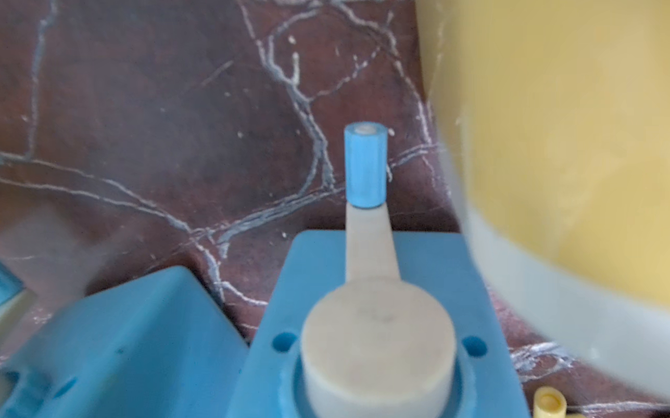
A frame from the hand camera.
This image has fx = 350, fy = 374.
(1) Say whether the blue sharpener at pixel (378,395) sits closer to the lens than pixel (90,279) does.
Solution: Yes
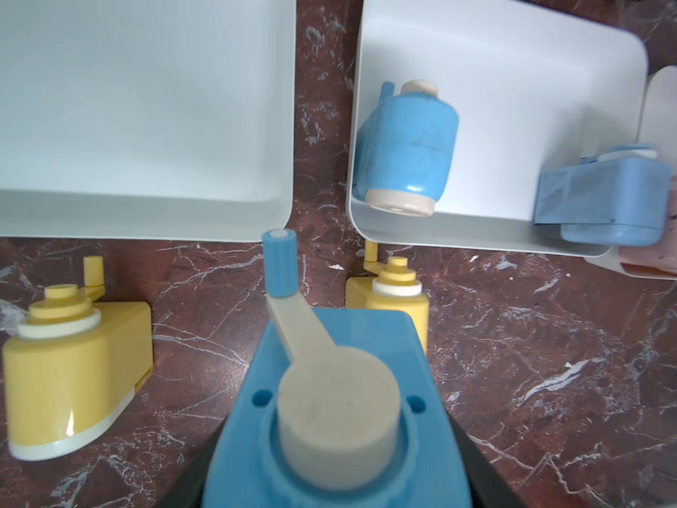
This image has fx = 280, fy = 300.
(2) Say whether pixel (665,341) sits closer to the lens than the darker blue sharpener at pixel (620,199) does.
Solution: No
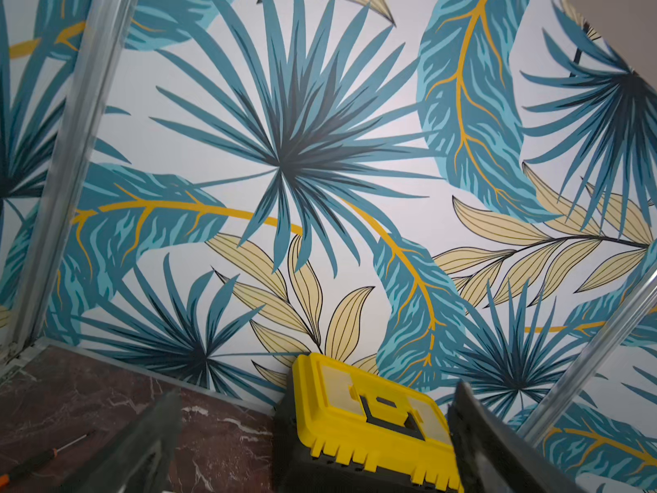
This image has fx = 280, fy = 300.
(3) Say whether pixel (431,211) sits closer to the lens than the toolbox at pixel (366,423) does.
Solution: No
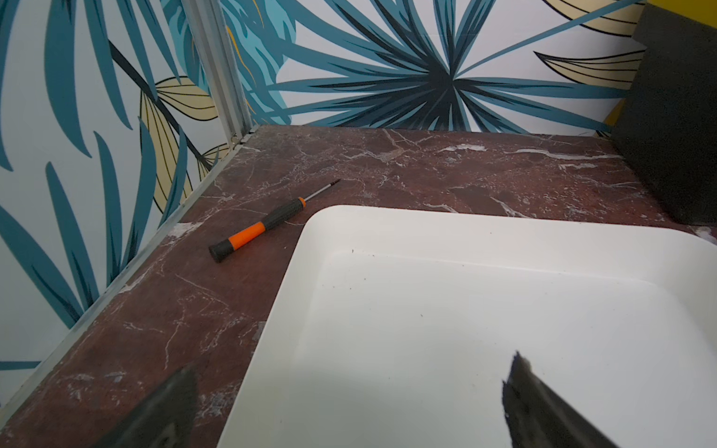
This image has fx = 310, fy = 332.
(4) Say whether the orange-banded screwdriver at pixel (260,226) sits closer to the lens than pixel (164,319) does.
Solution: No
